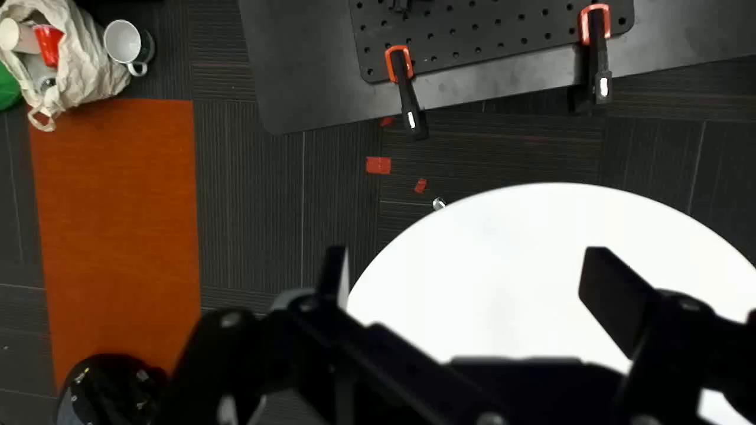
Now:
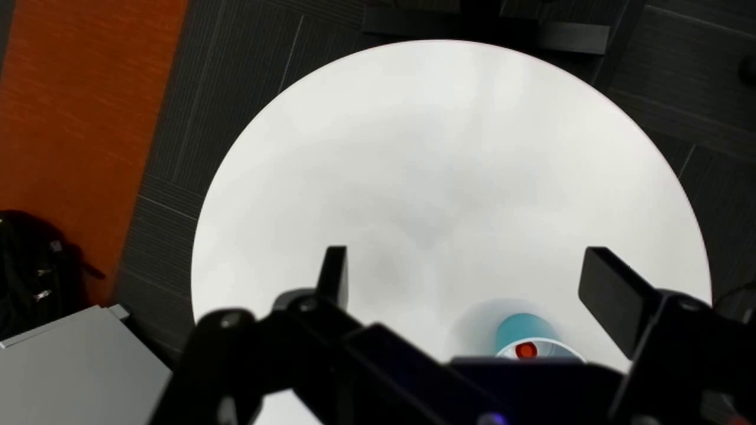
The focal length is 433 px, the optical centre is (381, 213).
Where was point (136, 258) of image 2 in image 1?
hidden
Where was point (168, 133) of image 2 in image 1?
[211, 245]
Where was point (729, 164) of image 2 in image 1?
[743, 131]
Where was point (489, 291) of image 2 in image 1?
hidden
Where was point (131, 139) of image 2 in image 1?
[179, 259]
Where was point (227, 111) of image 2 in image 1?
[260, 211]
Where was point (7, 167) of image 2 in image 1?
[73, 315]
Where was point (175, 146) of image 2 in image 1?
[221, 254]
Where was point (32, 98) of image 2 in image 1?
[76, 248]
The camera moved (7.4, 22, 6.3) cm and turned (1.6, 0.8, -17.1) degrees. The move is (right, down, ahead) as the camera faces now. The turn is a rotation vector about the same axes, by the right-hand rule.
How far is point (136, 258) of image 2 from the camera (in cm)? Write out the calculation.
In image 1: hidden, so can't triangulate
Depth ≈ 139.8 cm
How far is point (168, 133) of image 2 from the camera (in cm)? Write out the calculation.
In image 1: (211, 245)
Lens distortion: small
Without the rotation = (211, 245) rotated by (-1.6, -0.8, 17.1) degrees = (200, 205)
Parallax in y = 205 − 133 = 72 px
Pixels from centre = 205 − 213 = -8 px
Depth = (focal length × move down − pixels from centre × move ahead) / parallax = (433 × 22 − (-8) × 6.3) / 72 = (9526 − (-50.4)) / 72 = 9576.4 / 72 = 133.0 cm
